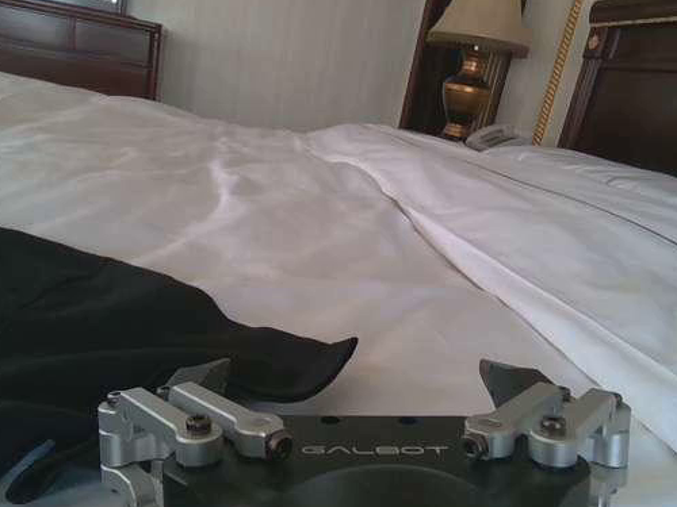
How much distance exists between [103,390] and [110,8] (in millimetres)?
3203

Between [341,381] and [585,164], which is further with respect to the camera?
[585,164]

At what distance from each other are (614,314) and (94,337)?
1.053 ft

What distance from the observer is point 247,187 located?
637mm

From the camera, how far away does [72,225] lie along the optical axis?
0.420 meters

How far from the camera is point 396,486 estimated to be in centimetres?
10.7

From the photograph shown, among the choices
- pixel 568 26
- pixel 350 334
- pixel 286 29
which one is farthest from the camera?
pixel 286 29

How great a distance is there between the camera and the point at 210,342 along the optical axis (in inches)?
11.12

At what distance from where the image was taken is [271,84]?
3.249 meters

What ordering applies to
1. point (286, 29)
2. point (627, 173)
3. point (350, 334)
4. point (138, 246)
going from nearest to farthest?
point (350, 334)
point (138, 246)
point (627, 173)
point (286, 29)

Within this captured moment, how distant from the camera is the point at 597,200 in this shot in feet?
2.064

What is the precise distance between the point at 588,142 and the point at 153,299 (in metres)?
1.830

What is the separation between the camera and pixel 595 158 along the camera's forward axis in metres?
1.525

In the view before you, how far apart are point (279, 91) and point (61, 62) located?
123.7 cm

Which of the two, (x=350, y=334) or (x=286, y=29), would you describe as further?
(x=286, y=29)

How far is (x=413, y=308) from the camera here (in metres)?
0.364

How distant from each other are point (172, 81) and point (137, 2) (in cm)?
45.9

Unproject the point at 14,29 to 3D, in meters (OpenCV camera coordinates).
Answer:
(-1.522, -1.056, 2.425)

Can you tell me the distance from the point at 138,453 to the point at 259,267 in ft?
0.852

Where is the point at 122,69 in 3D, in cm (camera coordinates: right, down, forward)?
(-107.9, -92.1, 260.2)

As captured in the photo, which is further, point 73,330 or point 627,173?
point 627,173

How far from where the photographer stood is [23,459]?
0.196 m

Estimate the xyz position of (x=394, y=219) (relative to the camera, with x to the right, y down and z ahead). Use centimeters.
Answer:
(6.3, -3.8, 60.0)
